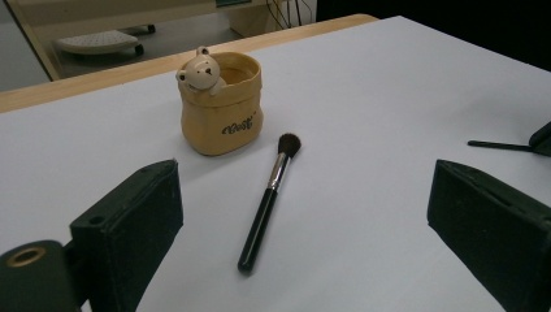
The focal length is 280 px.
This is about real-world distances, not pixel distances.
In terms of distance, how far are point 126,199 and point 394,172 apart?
267 mm

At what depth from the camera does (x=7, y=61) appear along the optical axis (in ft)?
3.529

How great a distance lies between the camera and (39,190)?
0.819ft

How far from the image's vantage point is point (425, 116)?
14.08 inches

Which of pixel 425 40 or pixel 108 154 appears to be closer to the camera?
pixel 108 154

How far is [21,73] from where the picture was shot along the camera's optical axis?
1.122 meters

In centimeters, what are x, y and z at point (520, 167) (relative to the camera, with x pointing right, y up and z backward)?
(26.1, -1.2, -29.9)

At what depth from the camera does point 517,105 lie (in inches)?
15.19

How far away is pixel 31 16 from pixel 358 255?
1438 mm

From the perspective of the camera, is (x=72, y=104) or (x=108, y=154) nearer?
(x=108, y=154)

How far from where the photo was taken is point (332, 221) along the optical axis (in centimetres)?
24.0

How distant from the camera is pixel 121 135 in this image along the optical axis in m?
0.306

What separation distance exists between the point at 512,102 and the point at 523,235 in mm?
441

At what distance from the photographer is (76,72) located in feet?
5.165

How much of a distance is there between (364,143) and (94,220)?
0.290 m

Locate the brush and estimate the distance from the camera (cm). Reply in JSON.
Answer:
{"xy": [265, 195], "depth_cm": 24.3}

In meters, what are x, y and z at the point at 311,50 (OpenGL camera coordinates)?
(0.060, 0.182, -0.484)

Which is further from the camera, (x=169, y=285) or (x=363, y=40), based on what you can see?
(x=363, y=40)
